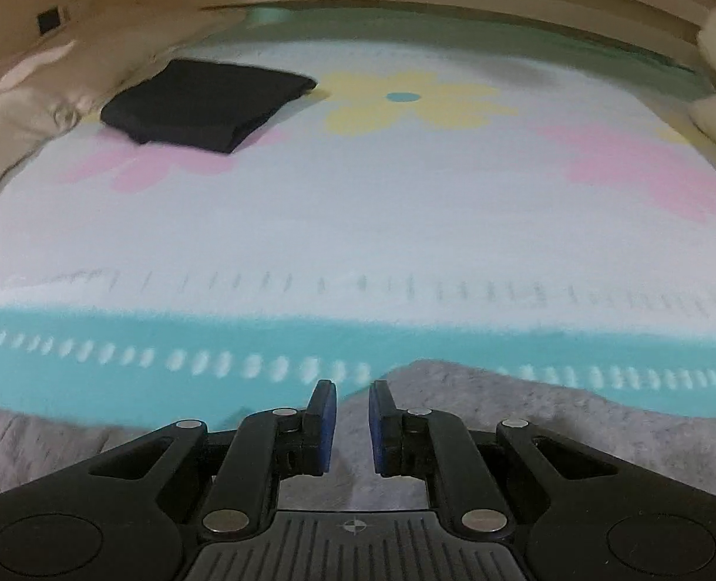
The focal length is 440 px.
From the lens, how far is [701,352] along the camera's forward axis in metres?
0.29

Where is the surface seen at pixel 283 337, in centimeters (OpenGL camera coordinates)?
(-5.1, -3.3, -30.2)

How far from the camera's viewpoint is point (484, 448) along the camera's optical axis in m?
0.09

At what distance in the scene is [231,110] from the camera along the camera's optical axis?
513mm

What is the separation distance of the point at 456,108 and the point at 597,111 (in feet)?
0.94

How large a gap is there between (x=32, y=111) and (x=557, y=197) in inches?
29.08

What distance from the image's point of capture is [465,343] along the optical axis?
30.2 cm

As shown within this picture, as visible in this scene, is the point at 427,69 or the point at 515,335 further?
the point at 427,69

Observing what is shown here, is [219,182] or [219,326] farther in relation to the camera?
[219,182]

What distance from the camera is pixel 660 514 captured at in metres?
0.05

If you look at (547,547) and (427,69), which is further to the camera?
(427,69)

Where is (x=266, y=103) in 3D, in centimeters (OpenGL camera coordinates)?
(-11.8, 24.6, -53.3)

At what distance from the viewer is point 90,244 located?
373 millimetres

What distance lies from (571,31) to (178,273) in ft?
4.16

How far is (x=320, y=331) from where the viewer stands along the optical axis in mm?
306

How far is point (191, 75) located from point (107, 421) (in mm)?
543

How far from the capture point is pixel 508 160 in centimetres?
49.0

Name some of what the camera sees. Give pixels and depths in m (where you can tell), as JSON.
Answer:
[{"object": "grey knit pants", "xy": [623, 428]}, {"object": "pastel flowered bedspread", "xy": [359, 228], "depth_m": 0.389}]
